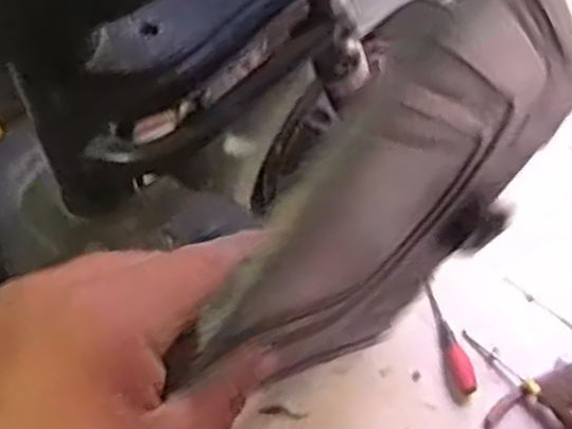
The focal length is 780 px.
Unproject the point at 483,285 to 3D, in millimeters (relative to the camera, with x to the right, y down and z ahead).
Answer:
(270, 98, 1057)

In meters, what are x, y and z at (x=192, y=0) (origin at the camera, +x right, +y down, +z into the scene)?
(-0.060, -0.137, 0.529)

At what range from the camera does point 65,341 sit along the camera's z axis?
0.23m

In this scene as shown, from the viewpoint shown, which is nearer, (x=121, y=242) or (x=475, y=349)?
(x=121, y=242)

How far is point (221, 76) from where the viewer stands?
0.56 m

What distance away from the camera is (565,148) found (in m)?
1.37

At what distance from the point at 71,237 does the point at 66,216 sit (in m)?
0.02

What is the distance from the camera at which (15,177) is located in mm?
671

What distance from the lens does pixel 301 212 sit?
0.25 metres

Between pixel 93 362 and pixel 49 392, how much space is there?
1.5cm

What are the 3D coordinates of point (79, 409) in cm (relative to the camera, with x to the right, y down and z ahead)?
(-6.2, 5.9, 23.2)

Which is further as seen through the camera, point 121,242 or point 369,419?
point 369,419

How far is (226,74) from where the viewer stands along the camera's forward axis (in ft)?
1.83

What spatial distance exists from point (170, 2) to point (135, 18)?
0.03 metres

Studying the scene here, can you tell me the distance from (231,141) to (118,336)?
486 millimetres

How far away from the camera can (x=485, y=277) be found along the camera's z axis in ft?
3.48

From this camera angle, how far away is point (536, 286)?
103.7 cm

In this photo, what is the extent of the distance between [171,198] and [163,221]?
24mm

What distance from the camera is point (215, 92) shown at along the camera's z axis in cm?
55.9

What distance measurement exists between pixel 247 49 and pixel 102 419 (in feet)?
1.23
